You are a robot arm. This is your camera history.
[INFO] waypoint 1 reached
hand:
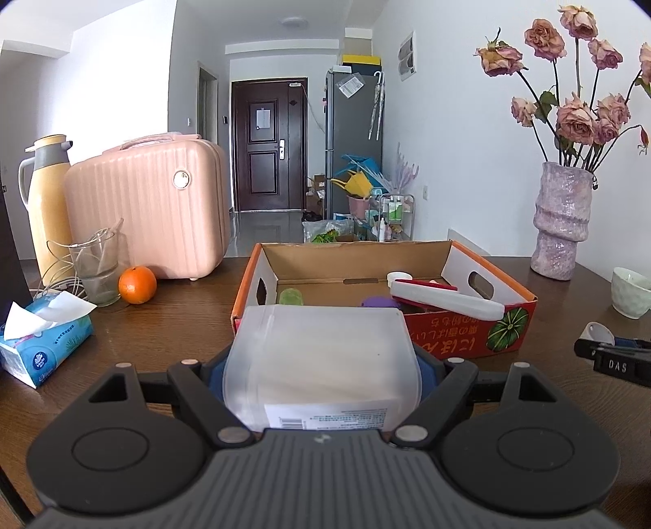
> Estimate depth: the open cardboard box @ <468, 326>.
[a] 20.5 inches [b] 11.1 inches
b
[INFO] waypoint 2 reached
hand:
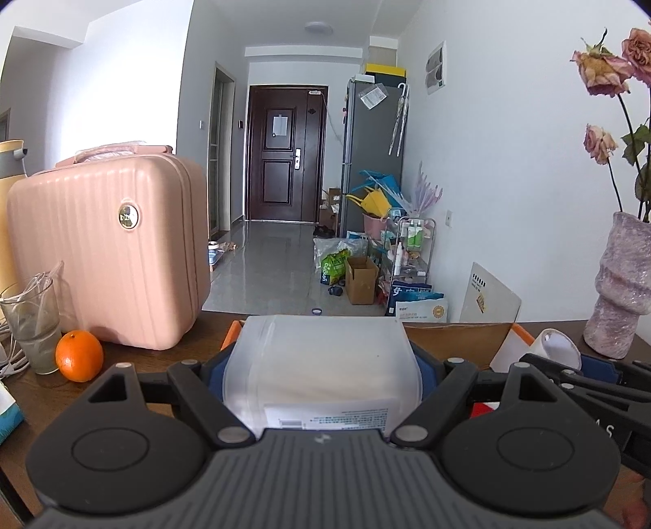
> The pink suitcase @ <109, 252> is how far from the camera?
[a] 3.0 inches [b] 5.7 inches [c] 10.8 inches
c
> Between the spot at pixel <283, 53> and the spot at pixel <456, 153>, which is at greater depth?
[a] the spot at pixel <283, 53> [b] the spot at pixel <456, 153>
a
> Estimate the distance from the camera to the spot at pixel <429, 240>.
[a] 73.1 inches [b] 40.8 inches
a
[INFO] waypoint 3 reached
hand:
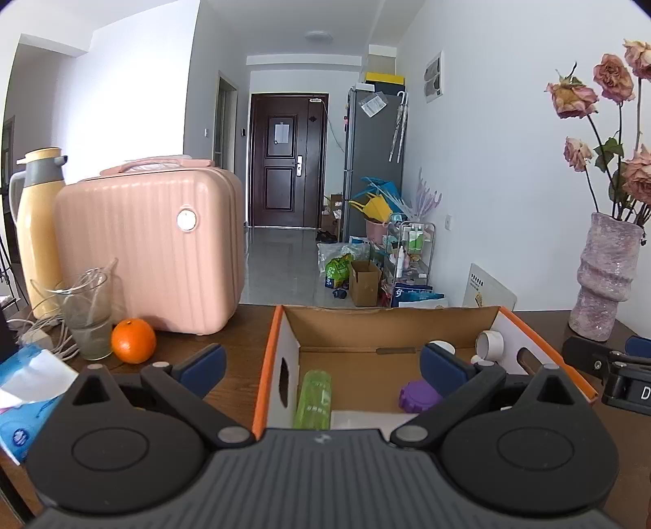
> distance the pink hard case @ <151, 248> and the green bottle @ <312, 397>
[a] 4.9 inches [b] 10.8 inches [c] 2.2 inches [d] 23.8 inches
b
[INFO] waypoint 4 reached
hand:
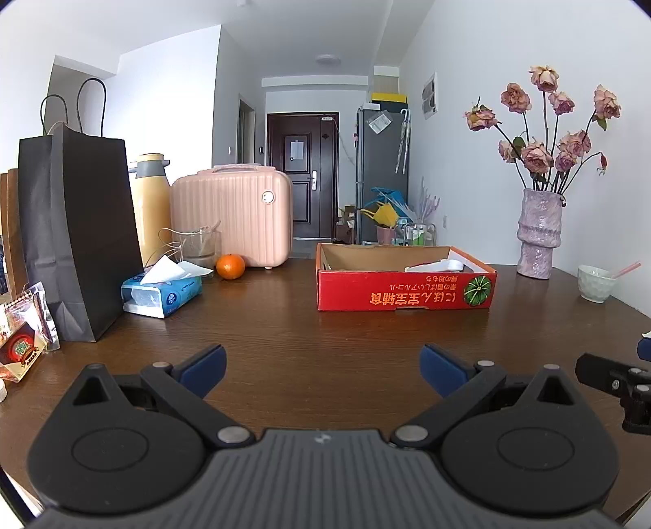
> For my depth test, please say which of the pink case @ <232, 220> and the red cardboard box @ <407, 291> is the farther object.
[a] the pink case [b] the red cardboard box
a
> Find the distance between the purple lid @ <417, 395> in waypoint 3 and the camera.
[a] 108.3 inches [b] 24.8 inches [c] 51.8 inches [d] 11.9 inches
d
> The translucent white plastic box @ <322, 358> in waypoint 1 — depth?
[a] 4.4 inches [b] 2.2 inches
a
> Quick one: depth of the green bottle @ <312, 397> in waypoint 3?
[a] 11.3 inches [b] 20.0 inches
a
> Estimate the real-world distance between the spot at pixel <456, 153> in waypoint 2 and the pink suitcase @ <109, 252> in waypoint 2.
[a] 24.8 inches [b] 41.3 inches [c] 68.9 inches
c
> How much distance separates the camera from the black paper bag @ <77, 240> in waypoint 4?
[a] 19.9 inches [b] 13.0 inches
b
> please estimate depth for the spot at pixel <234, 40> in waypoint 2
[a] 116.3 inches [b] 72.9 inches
a
